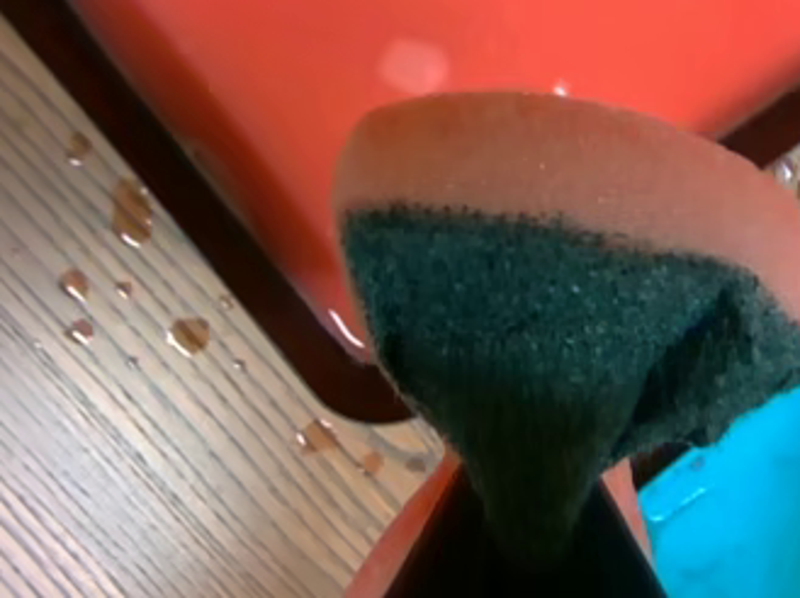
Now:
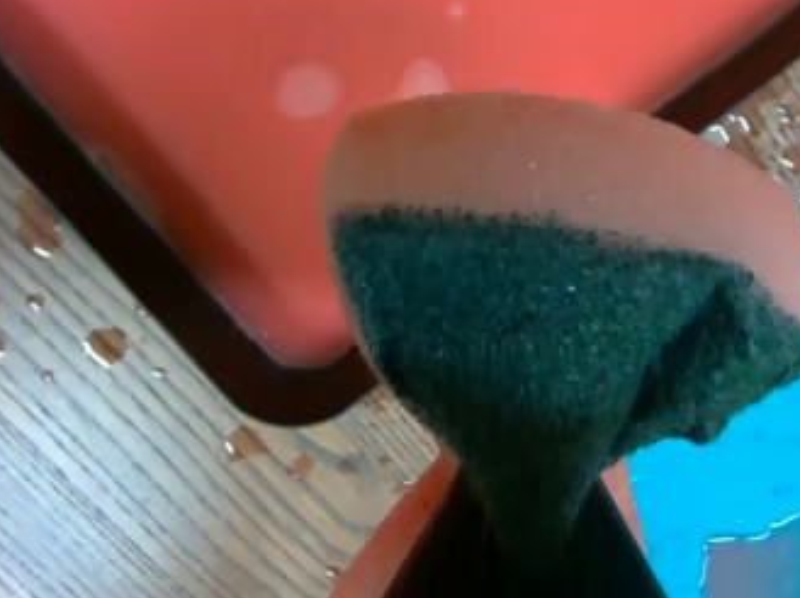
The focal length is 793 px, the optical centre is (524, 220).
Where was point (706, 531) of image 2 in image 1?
[768, 546]
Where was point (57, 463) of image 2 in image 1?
[137, 447]
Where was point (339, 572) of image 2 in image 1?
hidden
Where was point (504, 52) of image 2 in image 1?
[592, 60]
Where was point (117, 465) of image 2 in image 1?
[194, 452]
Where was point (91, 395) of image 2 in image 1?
[172, 382]
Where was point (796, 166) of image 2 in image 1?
out of view
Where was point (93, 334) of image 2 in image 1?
[177, 323]
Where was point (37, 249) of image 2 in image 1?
[128, 238]
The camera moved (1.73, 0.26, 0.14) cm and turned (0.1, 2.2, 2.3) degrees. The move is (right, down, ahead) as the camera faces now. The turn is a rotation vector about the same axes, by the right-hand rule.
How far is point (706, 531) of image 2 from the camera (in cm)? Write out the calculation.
In image 1: (768, 546)
Lens distortion: small
Without the rotation = (768, 546) rotated by (-0.1, -2.2, -2.3) degrees = (748, 535)
Parallax in x = 748 - 706 = 42 px
Pixels from centre = 748 - 524 = 224 px
Depth = (focal length * move right - pixels from centre * move ahead) / parallax = (793 * 1.73 - 224 * 0.14) / 42 = (1371.89 - 31.36) / 42 = 1340.53 / 42 = 31.9 cm
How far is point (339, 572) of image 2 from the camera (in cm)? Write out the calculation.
In image 1: hidden, so can't triangulate
Depth by eye ~ 29.0 cm
